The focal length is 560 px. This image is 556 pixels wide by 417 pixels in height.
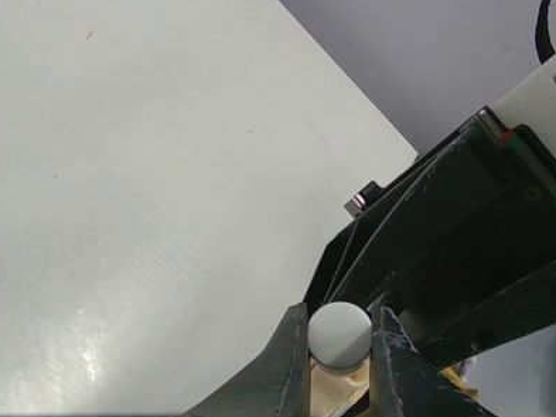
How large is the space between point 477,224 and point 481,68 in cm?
59.9

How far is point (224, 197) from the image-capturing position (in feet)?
1.806

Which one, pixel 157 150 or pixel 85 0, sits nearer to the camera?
pixel 157 150

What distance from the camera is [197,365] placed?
17.85 inches

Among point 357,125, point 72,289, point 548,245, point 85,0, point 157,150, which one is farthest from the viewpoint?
point 357,125

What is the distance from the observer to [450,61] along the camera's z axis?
735mm

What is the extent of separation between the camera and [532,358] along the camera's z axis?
2.348 ft

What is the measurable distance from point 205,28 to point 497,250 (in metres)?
0.526

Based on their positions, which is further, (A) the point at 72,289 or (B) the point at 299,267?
(B) the point at 299,267

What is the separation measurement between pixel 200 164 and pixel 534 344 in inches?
20.59

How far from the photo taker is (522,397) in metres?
0.664

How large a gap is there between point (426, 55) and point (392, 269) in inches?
24.30

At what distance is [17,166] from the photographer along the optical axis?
0.453 m

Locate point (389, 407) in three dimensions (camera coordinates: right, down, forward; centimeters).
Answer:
(1.7, 3.0, 8.0)

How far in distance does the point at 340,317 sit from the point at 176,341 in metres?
0.351

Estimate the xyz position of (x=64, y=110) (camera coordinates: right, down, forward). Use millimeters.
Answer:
(-178, -81, 500)

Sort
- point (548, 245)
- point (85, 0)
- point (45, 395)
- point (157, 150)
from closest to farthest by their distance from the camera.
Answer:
point (548, 245), point (45, 395), point (157, 150), point (85, 0)

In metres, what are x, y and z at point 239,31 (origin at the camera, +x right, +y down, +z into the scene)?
(-0.042, -0.205, 0.676)

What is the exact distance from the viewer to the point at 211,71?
620 millimetres

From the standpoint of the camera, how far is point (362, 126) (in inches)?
28.72

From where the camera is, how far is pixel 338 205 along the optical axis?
63.5cm

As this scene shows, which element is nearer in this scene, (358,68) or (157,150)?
(157,150)

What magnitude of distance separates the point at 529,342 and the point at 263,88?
1.623ft
